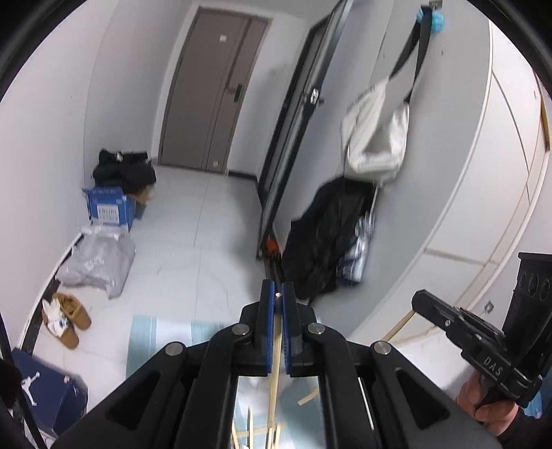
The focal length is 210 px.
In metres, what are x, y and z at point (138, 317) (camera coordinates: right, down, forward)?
(-0.291, 0.174, 0.359)

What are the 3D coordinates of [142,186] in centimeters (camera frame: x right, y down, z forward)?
(-84.3, -31.3, 113.5)

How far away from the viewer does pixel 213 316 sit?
89.7 centimetres

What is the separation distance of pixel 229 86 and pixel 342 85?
161.4 centimetres

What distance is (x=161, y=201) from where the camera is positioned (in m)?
1.562

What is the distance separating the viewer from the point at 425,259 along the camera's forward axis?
17.88 inches

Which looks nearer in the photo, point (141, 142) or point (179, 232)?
point (179, 232)

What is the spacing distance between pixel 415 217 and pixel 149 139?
2.453 metres

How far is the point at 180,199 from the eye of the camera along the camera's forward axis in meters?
1.677

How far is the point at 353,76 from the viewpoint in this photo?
722mm

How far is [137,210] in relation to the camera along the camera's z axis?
1362 millimetres

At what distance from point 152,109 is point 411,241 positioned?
2.392 m

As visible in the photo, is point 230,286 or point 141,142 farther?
point 141,142

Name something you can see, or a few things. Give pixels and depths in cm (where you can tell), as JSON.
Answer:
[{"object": "dark blue shoebox", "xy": [37, 386]}, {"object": "grey door", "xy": [210, 90], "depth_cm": 185.2}, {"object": "light blue checked cloth", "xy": [148, 338], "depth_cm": 33.2}, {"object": "white bag", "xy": [375, 137], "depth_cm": 51.0}, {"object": "white tiled floor", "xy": [193, 249], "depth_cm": 123.2}, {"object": "dark coat", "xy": [328, 235], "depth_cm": 59.0}]

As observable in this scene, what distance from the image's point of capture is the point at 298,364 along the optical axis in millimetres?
63

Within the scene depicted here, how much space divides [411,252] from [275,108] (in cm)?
222.8

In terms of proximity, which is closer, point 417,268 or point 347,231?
point 417,268

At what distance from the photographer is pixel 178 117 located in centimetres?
195.4
